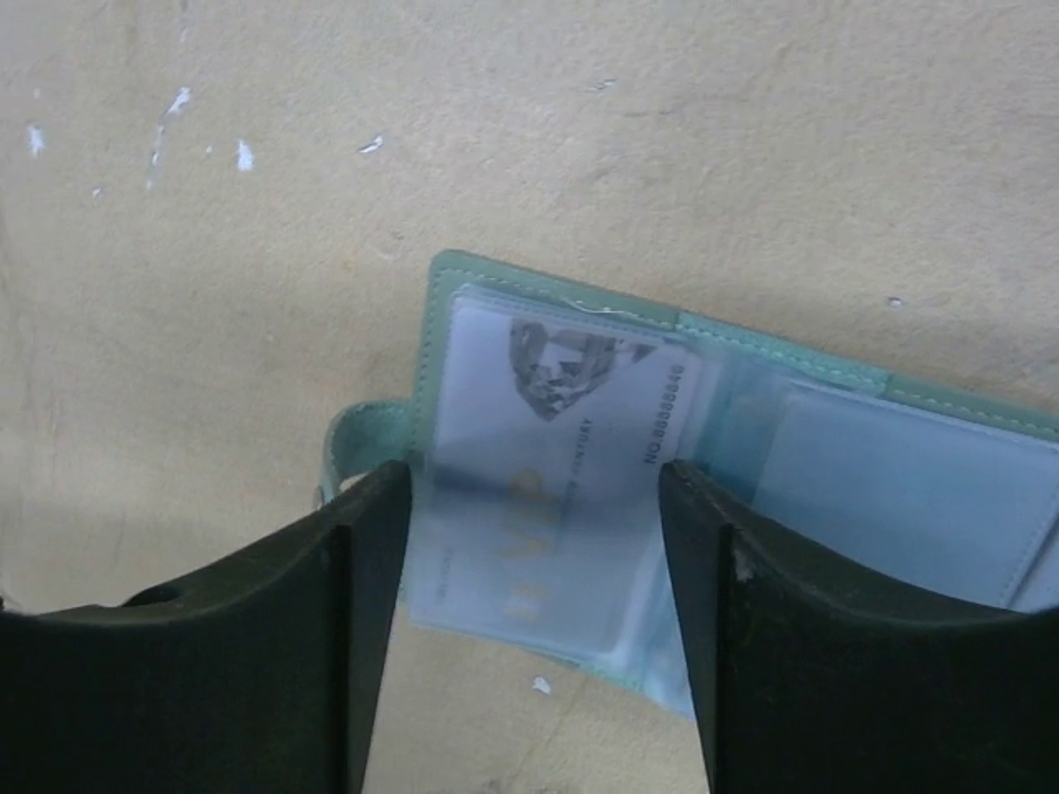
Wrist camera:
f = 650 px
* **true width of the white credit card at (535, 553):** 5.5 centimeters
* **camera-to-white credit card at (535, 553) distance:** 16.3 centimeters
